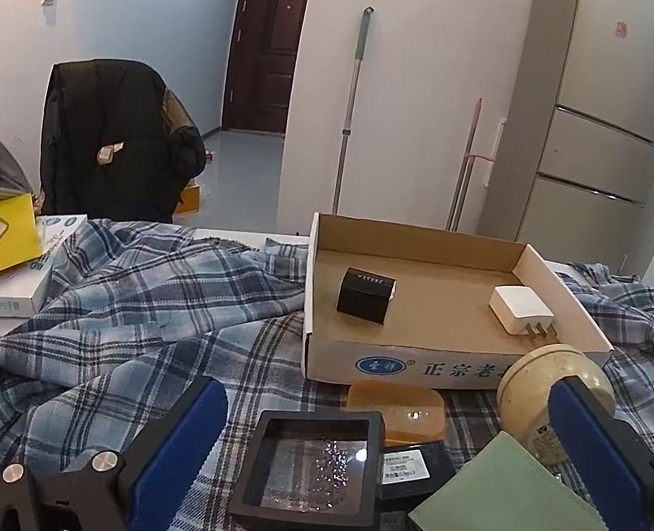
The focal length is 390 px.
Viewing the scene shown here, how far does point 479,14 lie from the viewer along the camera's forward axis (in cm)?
128.3

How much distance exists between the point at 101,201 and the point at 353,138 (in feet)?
3.454

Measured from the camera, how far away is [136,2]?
6.056ft

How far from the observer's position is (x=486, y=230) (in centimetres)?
158.4

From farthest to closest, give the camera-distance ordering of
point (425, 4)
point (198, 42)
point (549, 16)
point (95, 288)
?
point (198, 42), point (425, 4), point (549, 16), point (95, 288)

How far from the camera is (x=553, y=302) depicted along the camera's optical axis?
0.326 metres

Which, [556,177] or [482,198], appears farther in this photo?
[482,198]

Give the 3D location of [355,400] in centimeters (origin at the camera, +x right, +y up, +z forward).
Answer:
(1.5, -8.0, 22.1)

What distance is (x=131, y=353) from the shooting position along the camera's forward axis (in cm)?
22.6

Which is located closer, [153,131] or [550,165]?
[550,165]

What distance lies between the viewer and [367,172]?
5.460ft

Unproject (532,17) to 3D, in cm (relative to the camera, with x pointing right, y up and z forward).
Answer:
(81.0, 105.0, 120.3)

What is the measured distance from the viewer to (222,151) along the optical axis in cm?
335.5

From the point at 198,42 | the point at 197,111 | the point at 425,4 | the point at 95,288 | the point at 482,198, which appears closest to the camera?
the point at 95,288

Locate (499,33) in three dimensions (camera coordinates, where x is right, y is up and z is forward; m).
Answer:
(0.691, 0.996, 1.304)

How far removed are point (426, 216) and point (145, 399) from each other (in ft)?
5.410

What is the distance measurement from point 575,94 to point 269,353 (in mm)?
1254

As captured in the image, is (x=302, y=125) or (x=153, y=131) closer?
(x=153, y=131)

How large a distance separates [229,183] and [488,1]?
2.008m

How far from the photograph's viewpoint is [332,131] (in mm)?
1596

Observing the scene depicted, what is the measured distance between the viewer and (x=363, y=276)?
0.307m

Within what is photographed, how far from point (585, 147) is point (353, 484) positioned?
132.4cm

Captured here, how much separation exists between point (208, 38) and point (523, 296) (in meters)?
3.833
